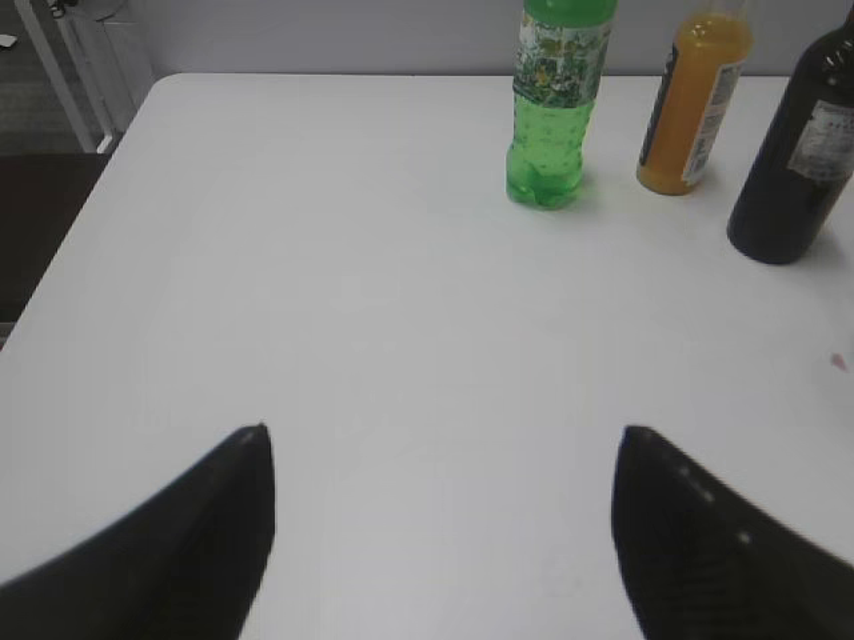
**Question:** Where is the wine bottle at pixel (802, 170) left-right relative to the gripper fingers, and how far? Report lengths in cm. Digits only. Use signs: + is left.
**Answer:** -21.7

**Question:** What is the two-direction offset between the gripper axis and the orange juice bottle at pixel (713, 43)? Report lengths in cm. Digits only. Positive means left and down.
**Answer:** -17.4, -7.9

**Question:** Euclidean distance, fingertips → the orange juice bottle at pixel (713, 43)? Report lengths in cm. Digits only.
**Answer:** 39.8

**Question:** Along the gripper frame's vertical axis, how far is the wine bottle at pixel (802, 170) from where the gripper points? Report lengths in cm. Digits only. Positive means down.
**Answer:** -0.8

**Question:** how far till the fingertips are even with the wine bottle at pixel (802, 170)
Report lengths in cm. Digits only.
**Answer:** 29.6

